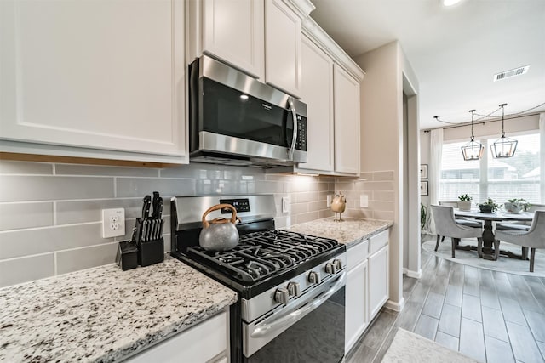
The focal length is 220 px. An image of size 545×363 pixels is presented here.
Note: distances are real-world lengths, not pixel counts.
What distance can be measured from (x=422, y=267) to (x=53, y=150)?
4.19m

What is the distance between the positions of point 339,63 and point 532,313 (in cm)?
301

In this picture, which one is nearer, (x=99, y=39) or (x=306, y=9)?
(x=99, y=39)

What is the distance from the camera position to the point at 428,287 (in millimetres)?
2658

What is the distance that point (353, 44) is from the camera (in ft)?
7.52

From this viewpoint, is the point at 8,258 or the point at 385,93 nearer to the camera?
the point at 8,258

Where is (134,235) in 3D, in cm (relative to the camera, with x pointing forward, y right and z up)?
(102, -64, -25)

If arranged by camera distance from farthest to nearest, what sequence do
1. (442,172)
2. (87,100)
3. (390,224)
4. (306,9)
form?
(442,172), (390,224), (306,9), (87,100)

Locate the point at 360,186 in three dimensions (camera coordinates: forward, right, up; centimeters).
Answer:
(239, 96, -6)

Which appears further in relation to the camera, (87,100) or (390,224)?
(390,224)

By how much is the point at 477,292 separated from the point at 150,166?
11.8 ft

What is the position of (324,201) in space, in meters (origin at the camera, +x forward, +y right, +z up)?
(2.41, 0.57, -0.21)

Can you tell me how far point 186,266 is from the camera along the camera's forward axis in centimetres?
98

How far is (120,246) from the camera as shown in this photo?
3.17 ft

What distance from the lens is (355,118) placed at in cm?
229

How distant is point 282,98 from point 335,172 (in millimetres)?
911

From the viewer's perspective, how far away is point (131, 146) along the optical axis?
817mm

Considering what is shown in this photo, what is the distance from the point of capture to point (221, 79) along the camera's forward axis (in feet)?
3.34

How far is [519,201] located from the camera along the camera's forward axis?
414 centimetres

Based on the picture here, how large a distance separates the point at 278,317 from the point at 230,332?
0.20 meters

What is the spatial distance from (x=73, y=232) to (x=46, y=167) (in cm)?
27

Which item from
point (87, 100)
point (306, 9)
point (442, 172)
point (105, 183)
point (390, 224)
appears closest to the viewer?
point (87, 100)

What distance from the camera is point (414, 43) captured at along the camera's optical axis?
7.50 ft
